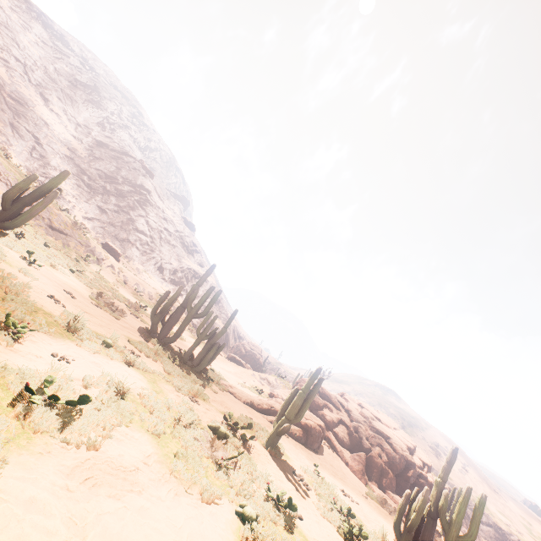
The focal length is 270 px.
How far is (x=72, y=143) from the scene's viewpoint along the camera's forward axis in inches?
1825

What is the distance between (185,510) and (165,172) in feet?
279

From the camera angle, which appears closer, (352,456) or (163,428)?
(163,428)

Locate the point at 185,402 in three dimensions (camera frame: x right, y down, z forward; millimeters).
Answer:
(-2420, 3769, 7707)

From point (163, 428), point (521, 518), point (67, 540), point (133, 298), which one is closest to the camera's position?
point (67, 540)

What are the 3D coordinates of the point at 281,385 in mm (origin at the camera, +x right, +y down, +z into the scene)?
(1076, 10877, 25500)

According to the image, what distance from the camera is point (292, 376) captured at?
2422 inches

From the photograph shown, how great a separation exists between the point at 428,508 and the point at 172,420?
346 inches

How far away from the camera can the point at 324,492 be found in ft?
31.0

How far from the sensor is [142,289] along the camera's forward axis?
1105 inches

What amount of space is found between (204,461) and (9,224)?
45.0 ft

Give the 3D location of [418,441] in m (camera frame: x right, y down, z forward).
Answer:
(33.75, 38.94, 61.53)

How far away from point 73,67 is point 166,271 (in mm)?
57856

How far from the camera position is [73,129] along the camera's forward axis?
52.2m

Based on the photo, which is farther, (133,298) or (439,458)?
(439,458)

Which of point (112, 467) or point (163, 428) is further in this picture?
point (163, 428)

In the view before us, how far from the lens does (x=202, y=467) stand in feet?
18.5

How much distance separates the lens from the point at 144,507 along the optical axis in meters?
3.62

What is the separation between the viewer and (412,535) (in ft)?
26.7

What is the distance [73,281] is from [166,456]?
13294mm

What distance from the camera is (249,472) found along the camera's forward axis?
21.7ft

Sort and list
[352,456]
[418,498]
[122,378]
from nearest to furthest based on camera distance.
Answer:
[122,378]
[418,498]
[352,456]

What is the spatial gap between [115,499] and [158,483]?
972mm
